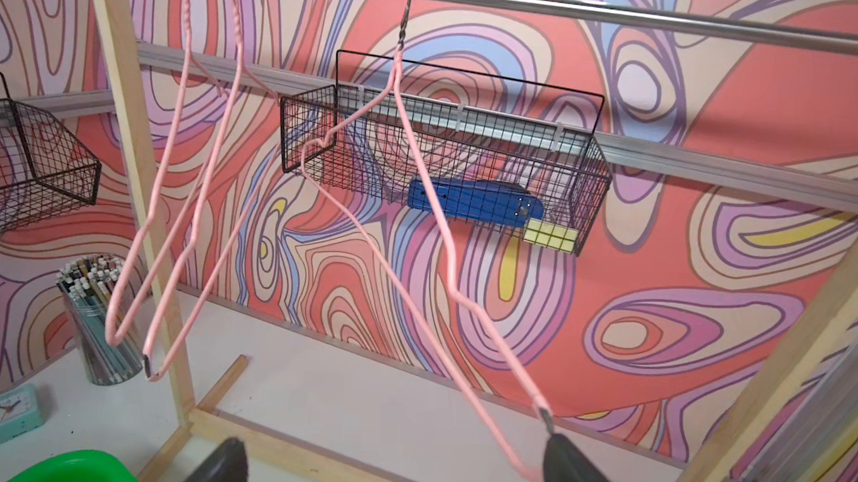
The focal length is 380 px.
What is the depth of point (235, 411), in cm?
60.7
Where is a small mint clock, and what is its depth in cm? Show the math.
Position in the image: (11, 415)
Edge pixels: (1, 395), (18, 435)
Size in the image = √((18 − 1)² + (435 − 395)²) = 43 px
Physical size ≈ 6.5 cm
Depth = focal length × physical size / size in the image = 380 × 6.5 / 43 = 57.4 cm
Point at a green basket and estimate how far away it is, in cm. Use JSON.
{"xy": [86, 478], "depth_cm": 42.8}
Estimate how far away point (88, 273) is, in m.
0.55
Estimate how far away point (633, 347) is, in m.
0.62
